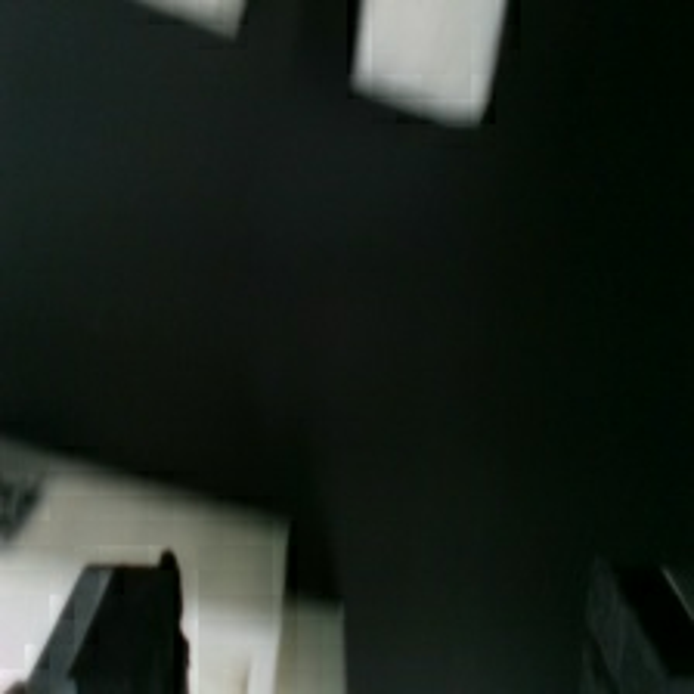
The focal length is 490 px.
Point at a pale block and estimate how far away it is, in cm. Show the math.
Position in the image: (426, 51)
Edges: (351, 63), (497, 63)
Size in the image = 497 − 351 = 146 px
Physical size ≈ 3.3 cm
Distance = focal length × physical size ÷ size in the image = 490 × 3.3 ÷ 146 = 11.1 cm
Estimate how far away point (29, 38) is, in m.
0.133
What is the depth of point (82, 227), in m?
0.141
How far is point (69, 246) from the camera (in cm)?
14.1
